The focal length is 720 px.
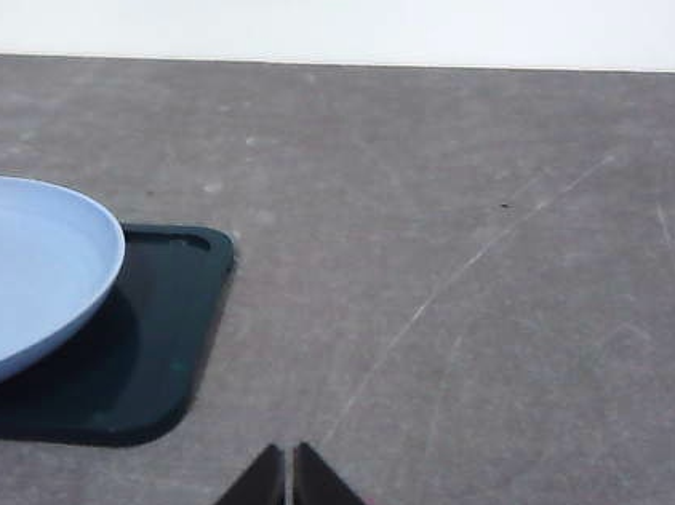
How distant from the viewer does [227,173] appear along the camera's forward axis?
0.492 m

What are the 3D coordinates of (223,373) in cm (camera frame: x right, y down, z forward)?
(-5.1, 5.3, 31.5)

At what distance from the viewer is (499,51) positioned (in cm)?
70.6

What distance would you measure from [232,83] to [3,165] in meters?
0.233

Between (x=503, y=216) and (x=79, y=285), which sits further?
(x=503, y=216)

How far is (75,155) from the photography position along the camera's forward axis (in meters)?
0.506

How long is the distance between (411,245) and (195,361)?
161 millimetres

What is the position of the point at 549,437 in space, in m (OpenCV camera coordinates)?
(0.084, 0.074, 0.293)

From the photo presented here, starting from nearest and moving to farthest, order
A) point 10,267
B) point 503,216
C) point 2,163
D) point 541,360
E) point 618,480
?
point 618,480 → point 541,360 → point 10,267 → point 503,216 → point 2,163

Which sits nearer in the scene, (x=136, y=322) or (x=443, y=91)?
(x=136, y=322)

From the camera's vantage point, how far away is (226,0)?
0.683m

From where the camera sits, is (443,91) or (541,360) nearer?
(541,360)

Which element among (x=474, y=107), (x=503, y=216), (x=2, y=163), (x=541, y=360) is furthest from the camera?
(x=474, y=107)

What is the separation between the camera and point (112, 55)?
27.86 inches

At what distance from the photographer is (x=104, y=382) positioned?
0.977 ft

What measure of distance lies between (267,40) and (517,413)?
500mm

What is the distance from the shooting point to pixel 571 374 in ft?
1.073

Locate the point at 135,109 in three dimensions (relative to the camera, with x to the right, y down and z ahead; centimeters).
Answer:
(-16.5, -11.7, 58.9)

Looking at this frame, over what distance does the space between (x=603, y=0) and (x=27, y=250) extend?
553mm

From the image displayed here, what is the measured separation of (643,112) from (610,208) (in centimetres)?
19.6

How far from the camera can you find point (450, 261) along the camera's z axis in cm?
40.6

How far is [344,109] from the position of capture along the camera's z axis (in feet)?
1.991

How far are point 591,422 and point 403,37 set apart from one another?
483 mm
